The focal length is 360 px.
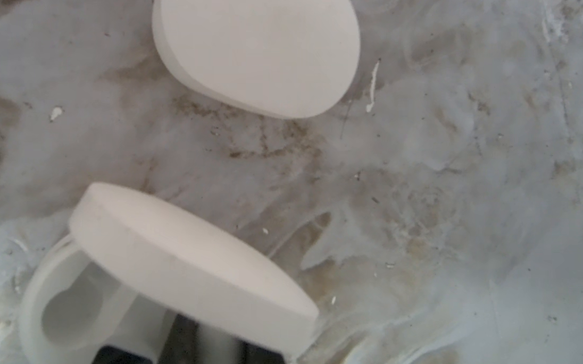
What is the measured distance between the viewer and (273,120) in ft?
0.403

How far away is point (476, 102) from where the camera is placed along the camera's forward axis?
0.171 metres

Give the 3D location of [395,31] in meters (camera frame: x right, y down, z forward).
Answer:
(0.039, -0.056, 0.143)

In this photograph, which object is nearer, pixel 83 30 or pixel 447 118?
pixel 83 30

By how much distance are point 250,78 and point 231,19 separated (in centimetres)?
1.5

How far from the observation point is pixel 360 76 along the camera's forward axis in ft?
0.454

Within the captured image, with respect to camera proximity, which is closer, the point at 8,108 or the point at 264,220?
the point at 8,108

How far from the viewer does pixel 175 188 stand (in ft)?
0.359

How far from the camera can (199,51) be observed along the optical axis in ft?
0.270

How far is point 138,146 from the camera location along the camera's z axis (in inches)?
3.99

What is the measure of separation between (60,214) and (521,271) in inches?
8.08

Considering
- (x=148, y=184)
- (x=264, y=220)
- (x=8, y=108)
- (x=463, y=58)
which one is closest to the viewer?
(x=8, y=108)

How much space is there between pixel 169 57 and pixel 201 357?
6.5cm

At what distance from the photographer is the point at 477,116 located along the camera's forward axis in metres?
0.173

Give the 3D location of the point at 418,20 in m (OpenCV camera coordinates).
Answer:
(0.049, -0.061, 0.148)

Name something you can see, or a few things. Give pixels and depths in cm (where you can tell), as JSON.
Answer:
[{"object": "slim grey stem", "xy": [216, 362], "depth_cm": 7.6}, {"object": "keyhole-shaped socket", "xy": [67, 316]}]

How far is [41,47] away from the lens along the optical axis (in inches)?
3.27

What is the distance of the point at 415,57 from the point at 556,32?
0.088 metres
